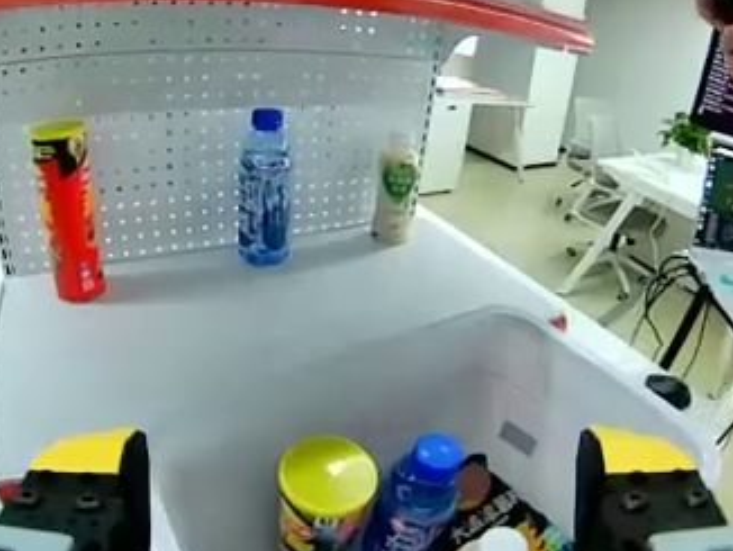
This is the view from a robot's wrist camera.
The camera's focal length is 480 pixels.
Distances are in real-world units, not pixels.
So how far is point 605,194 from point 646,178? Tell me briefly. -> Around 0.56 meters, point to point.
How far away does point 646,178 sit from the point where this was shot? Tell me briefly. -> Point 646,178 sits about 2.00 meters away.
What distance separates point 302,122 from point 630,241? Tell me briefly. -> The distance is about 2.42 meters.
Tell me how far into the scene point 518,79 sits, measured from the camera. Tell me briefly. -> Close to 4.02 meters.
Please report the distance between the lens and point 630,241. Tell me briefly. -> Approximately 2.45 meters.
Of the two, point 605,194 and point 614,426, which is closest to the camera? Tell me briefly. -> Point 614,426 is nearer.
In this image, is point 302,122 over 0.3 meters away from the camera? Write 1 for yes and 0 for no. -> 1
